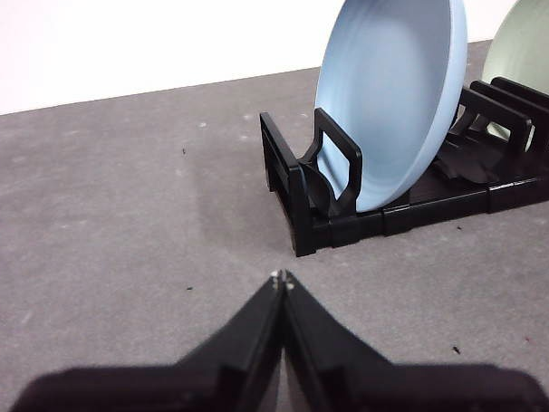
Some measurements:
<question>Going by depth from the camera, is pixel [362, 334] the nearer one relative to pixel [206, 72]? Yes or no?</question>
<answer>Yes</answer>
<question>Going by depth from the camera, is pixel [476, 312] the nearer one relative to pixel [222, 249]? Yes or no?</question>
<answer>Yes</answer>
<question>Going by depth from the camera, is pixel [106, 290] the nearer one relative to pixel [33, 234]? Yes or no?</question>
<answer>Yes</answer>
<question>Where along the depth axis is pixel [110, 171], counting from the camera (meters)?</question>
<answer>0.480m</answer>
